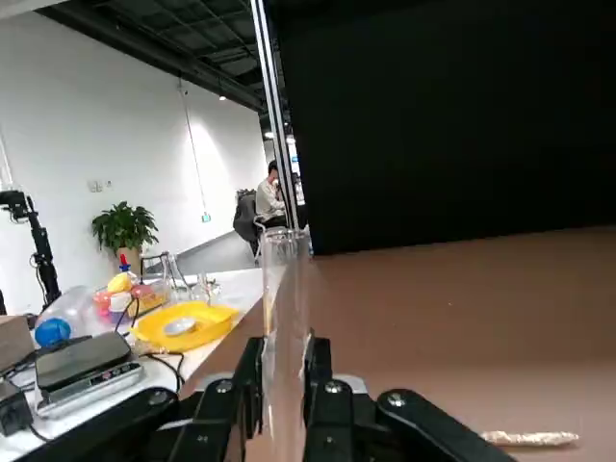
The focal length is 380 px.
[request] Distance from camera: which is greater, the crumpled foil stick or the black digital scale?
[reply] The black digital scale
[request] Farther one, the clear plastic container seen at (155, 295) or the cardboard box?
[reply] The clear plastic container
